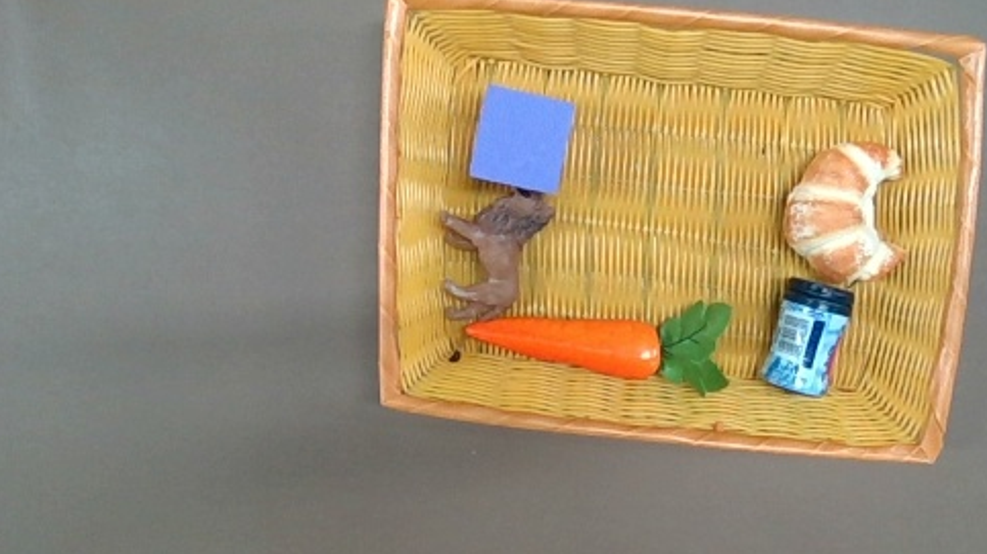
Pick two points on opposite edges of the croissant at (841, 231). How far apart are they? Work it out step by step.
Real size ~ 9.5 cm
Edge pixels: (840, 146), (843, 283)
Size in the image = sqrt((843 - 840)**2 + (283 - 146)**2) = 137 px
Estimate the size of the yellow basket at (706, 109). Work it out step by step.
Real size ~ 39.5 cm
Edge pixels: (383, 200), (971, 251)
Size in the image = sqrt((971 - 383)**2 + (251 - 200)**2) = 590 px
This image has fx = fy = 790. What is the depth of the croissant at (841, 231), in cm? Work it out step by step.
Depth = focal length * real size / size in the image = 790 * 9.5 / 137 = 54.8 cm
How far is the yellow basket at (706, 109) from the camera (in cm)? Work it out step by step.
Depth = focal length * real size / size in the image = 790 * 39.5 / 590 = 52.9 cm
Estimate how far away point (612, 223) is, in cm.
58.9
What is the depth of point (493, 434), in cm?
61.4
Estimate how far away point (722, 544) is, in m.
0.622
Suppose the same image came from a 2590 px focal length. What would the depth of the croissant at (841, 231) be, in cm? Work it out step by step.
Depth = focal length * real size / size in the image = 2590 * 9.5 / 137 = 179.6 cm
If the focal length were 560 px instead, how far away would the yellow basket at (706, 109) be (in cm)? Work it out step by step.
Depth = focal length * real size / size in the image = 560 * 39.5 / 590 = 37.5 cm
